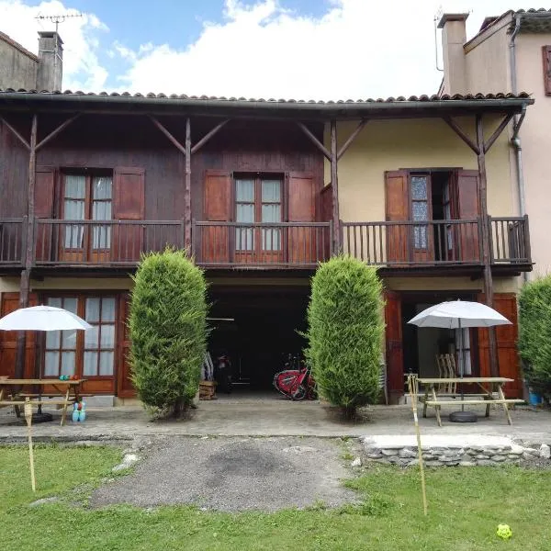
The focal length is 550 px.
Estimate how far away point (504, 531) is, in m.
4.184
